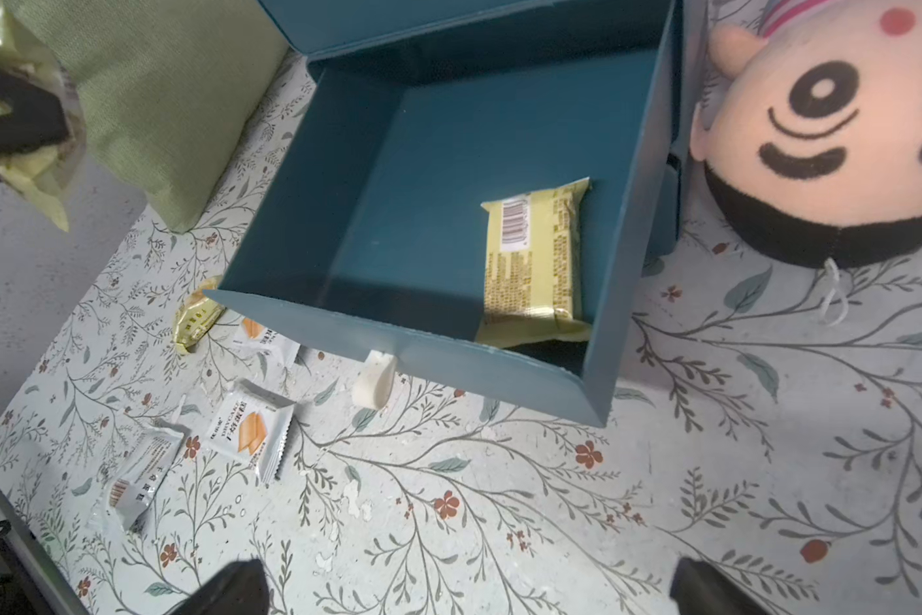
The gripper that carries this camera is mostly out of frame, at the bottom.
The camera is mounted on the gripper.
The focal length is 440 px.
To get the tool pointing straight at the yellow snack packet at column 532, row 225, which way do I go and by how much (mm)?
Answer: 29 millimeters to the right, 40 millimeters up
